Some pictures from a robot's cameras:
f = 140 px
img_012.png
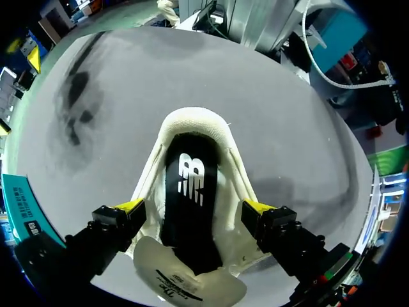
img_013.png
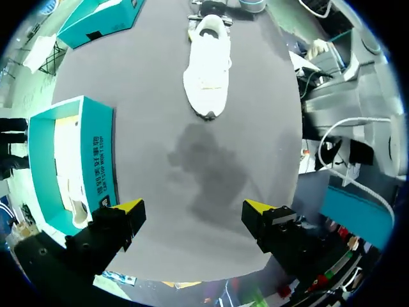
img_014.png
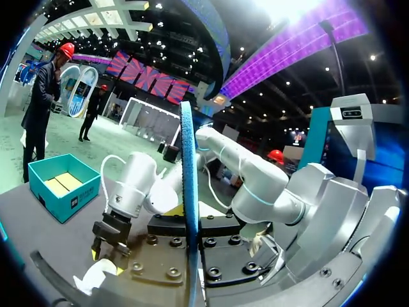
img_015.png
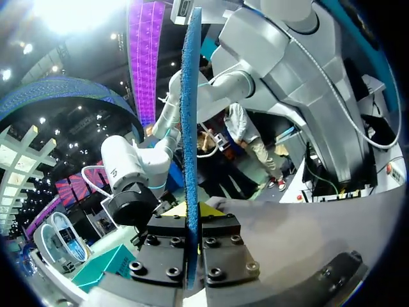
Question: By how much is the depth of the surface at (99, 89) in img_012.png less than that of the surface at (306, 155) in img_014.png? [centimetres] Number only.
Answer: 169.5

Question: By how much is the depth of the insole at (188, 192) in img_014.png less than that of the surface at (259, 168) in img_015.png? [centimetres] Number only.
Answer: 293.6

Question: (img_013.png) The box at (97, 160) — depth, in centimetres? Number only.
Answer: 24.3

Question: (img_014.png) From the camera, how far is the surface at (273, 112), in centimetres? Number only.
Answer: 688.1

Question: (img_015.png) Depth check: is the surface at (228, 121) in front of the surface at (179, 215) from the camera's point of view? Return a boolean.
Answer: False

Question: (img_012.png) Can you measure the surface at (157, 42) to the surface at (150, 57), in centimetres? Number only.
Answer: 5.5

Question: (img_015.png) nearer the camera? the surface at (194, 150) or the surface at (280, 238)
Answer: surface at (194, 150)

